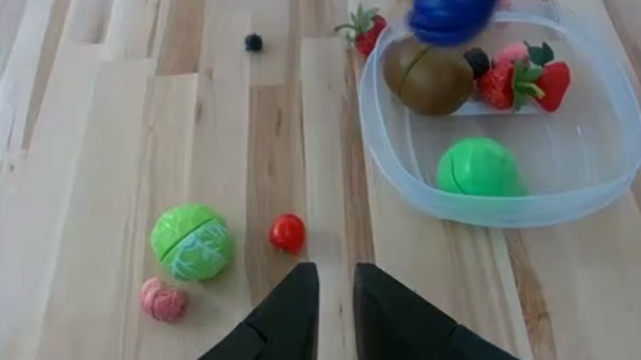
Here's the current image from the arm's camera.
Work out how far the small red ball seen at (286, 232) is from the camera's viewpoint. 30.9 centimeters
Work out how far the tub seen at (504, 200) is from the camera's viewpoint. 29.8 centimeters
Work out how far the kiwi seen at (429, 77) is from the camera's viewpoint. 33.9 centimeters
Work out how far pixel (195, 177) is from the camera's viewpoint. 34.7 centimeters
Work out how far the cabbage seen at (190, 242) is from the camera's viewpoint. 28.7 centimeters
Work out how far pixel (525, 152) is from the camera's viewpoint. 34.8 centimeters
